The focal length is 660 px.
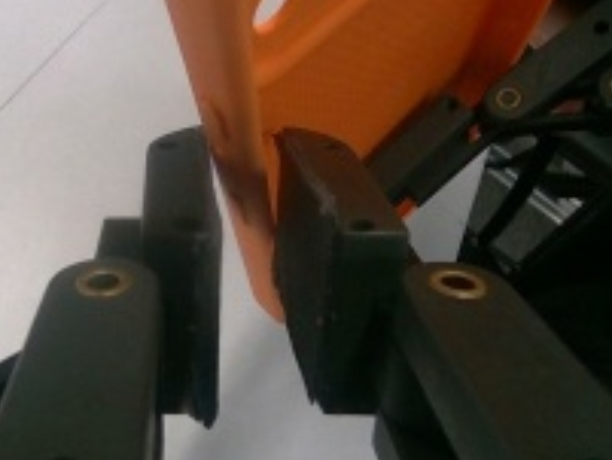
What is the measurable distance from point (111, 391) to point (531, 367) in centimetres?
4.0

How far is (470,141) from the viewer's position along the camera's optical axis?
162 millimetres

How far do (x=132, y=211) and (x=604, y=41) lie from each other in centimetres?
16.3

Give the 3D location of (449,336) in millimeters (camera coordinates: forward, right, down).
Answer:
(71, 14, 11)

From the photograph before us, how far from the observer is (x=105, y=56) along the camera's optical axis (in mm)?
271

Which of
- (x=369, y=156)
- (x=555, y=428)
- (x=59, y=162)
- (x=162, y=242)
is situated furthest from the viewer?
(x=59, y=162)

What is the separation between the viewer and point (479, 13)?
16.0cm

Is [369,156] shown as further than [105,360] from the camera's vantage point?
Yes

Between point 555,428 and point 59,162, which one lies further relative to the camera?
point 59,162

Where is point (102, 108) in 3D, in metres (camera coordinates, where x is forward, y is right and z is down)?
(0.259, -0.083, -0.049)

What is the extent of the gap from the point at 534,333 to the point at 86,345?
0.05 m

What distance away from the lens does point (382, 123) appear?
0.529 ft

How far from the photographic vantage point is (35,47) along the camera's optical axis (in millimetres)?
255

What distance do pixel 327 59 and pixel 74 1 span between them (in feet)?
0.67

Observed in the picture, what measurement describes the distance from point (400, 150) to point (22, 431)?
0.397ft

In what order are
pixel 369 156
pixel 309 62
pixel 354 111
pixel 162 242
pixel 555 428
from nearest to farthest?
pixel 555 428
pixel 162 242
pixel 309 62
pixel 354 111
pixel 369 156

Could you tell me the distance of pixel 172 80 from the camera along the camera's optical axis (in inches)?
11.14

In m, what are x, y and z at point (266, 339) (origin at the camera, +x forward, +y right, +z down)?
(0.254, -0.016, 0.042)

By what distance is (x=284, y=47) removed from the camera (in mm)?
103

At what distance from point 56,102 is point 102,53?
0.113ft

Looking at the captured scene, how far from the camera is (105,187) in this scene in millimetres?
245

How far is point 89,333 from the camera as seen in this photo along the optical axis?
0.07m

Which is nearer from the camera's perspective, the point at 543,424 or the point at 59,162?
the point at 543,424
